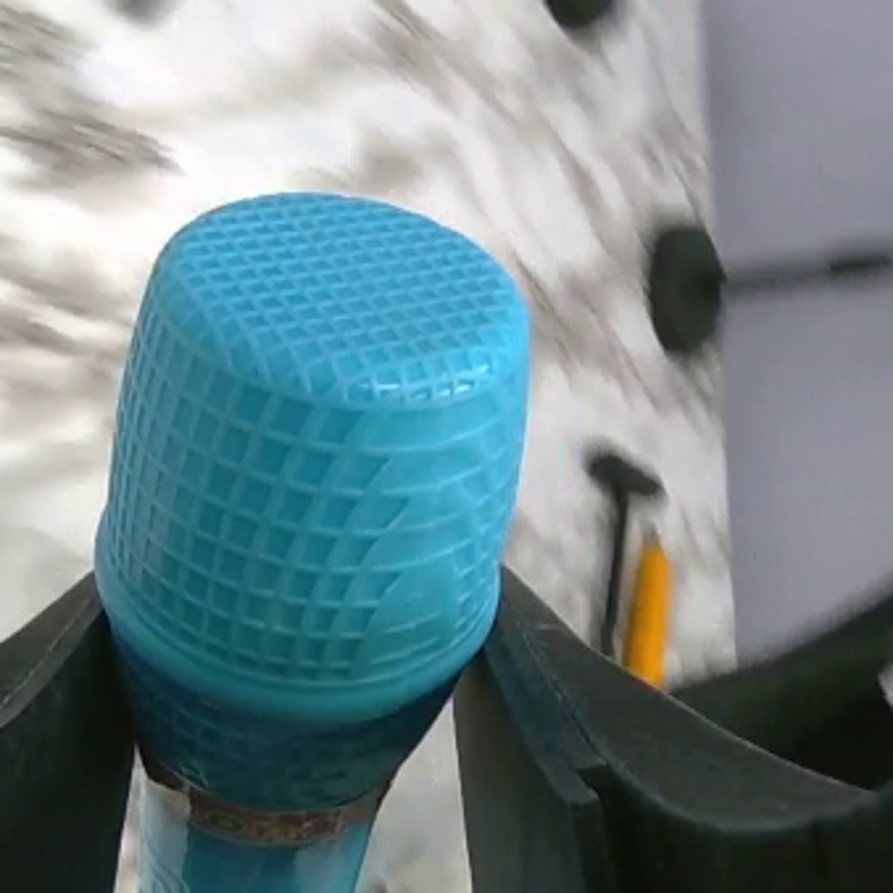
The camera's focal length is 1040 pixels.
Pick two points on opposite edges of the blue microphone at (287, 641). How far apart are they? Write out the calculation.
Physical span ≈ 3.9 cm
Endpoints: (106, 613), (460, 669)
Span in pixels = √((460 − 106)² + (669 − 613)²) = 358 px
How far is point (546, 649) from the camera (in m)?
0.10
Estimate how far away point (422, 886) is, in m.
0.52
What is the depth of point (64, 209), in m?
0.37
